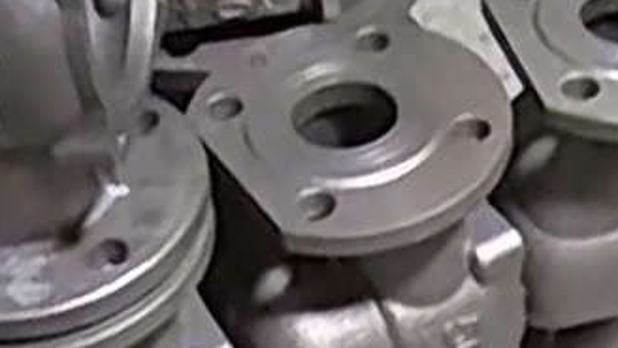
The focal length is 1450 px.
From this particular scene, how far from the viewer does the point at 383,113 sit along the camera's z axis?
706 mm

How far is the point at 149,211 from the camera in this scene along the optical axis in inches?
25.14

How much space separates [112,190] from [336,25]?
0.579 ft

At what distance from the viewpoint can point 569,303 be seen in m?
0.80

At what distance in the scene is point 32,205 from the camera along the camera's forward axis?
62.4 centimetres

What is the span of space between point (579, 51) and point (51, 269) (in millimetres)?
289

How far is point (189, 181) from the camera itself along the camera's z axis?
635mm

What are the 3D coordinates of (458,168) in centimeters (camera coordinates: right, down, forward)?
(7.0, -0.3, 68.5)

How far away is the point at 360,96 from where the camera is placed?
716mm

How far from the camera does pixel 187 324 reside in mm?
693

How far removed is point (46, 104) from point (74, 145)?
2.3 centimetres

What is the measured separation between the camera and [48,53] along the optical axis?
0.53m

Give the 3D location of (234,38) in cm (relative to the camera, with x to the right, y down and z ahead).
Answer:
(-3.9, -7.1, 76.1)

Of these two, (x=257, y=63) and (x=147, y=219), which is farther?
(x=257, y=63)

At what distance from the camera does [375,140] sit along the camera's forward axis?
2.272ft

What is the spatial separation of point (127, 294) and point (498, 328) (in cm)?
23.9

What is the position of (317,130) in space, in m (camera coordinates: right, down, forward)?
(0.004, -0.021, 0.719)

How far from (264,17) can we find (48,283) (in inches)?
8.25

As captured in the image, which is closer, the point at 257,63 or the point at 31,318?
the point at 31,318

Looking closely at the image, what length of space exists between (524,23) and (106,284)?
26.8cm
